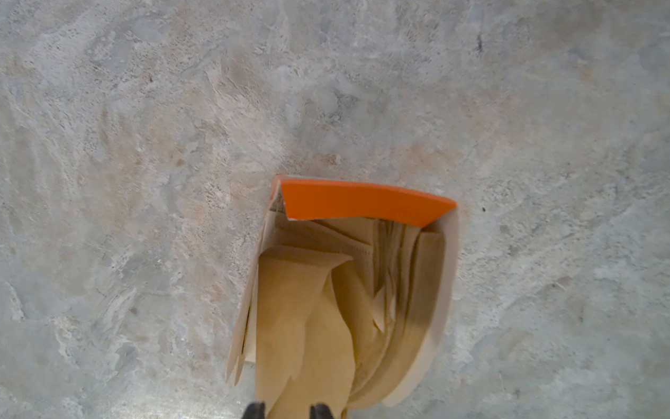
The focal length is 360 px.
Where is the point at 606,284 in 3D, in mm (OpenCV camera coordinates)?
(160, 43, 236)

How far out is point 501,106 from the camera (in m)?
0.23

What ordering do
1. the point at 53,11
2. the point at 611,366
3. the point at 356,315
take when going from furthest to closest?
the point at 611,366 → the point at 53,11 → the point at 356,315

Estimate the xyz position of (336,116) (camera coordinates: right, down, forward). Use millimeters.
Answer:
(-1, -53, 219)

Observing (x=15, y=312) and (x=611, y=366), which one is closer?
(x=15, y=312)

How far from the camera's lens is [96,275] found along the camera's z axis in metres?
0.21

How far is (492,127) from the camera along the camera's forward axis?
227mm

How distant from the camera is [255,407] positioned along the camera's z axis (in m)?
0.09

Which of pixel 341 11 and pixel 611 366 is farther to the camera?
pixel 611 366

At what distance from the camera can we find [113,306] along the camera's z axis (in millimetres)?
212

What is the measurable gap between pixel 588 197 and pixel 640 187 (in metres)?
0.03

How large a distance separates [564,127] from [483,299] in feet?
0.35

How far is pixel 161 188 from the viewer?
0.21 meters

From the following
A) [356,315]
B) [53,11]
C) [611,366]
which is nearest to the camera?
[356,315]

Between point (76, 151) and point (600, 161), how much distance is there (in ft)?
1.05

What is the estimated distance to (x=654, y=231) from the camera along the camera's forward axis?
0.778 ft

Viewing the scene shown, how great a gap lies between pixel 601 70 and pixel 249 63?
0.21 meters

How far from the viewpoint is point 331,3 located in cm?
21.7

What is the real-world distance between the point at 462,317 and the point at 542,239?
6.5 cm

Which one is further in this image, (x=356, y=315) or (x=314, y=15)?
(x=314, y=15)

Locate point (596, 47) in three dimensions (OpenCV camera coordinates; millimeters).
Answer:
(148, -87, 230)

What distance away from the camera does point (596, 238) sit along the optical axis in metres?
0.23
